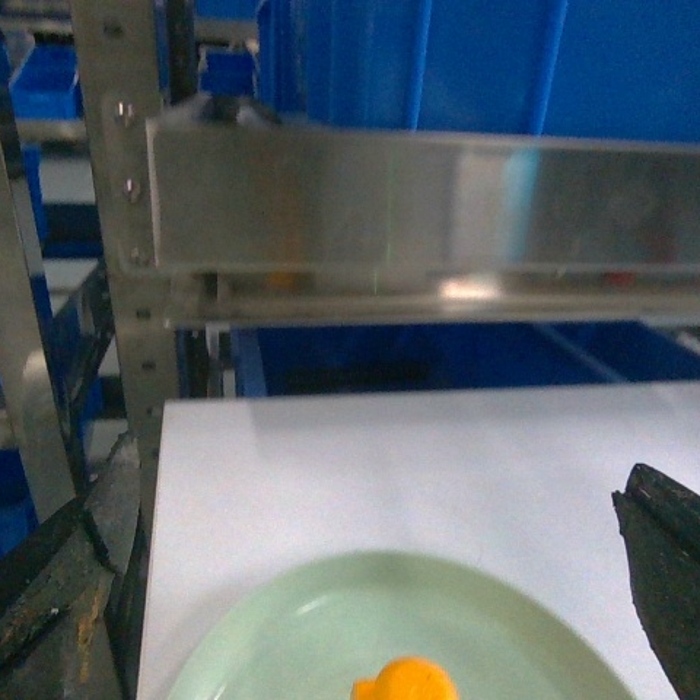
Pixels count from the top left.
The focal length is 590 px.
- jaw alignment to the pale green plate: left by 1 centimetre and down by 16 centimetres
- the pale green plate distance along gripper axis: 9 centimetres
